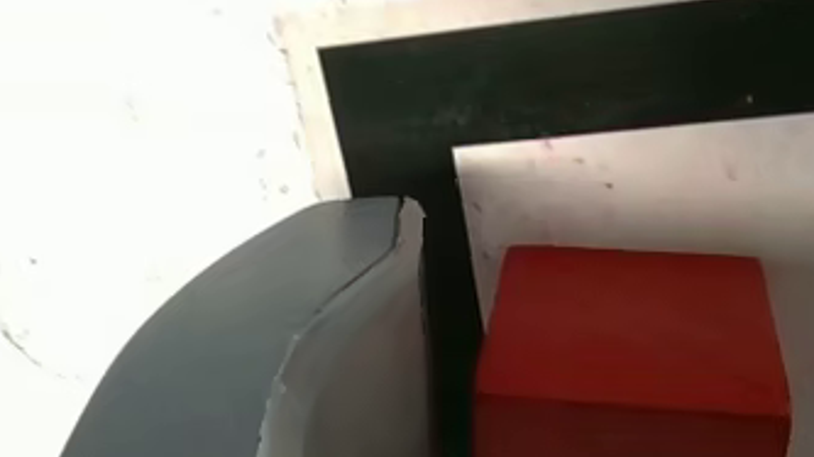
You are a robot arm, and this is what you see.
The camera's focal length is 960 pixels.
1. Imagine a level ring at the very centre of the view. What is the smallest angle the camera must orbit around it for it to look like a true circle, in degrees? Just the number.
31
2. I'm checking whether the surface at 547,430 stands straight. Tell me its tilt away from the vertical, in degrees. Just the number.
85
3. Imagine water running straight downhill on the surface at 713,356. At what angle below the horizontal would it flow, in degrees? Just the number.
87
